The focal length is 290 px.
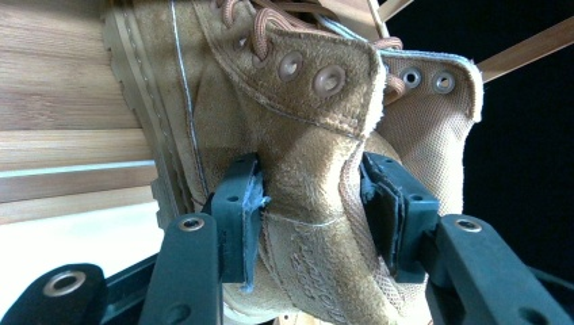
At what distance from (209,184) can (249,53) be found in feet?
0.181

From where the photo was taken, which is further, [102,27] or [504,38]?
[504,38]

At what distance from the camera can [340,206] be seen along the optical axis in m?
0.079

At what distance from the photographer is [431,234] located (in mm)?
76

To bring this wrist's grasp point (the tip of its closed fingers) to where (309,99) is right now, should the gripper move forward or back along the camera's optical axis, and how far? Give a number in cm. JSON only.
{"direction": "back", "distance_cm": 2.0}

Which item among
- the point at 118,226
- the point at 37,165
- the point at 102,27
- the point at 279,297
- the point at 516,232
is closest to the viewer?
the point at 279,297

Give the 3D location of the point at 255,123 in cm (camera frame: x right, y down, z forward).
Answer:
(-1.1, -1.4, 10.2)

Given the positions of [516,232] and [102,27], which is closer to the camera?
[102,27]

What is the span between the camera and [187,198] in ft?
0.478

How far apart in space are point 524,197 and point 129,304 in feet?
1.601

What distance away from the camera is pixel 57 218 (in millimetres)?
287

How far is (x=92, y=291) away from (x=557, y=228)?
50.4 centimetres

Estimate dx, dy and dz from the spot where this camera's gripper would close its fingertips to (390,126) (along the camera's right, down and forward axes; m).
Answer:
(0.046, -0.027, 0.045)

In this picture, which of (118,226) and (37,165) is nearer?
(37,165)

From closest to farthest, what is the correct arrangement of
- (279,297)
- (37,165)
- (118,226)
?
1. (279,297)
2. (37,165)
3. (118,226)

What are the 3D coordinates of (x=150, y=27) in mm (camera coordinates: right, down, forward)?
(-68, -67, 145)

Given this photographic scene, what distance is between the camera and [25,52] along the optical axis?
15.2 centimetres

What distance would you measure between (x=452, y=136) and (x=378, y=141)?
35 mm

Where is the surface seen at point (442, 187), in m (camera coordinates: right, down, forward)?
(0.077, 0.012, 0.146)

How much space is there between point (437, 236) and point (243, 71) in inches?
3.36

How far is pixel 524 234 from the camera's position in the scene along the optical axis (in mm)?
404

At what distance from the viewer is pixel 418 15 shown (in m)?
0.445

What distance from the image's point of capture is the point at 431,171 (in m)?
0.148

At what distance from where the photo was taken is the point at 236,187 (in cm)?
8.0

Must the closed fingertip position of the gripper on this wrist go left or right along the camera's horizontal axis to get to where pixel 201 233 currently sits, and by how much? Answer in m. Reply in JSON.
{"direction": "left", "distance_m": 0.029}

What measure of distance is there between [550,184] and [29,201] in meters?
0.586

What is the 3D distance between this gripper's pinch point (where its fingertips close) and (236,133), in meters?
0.035
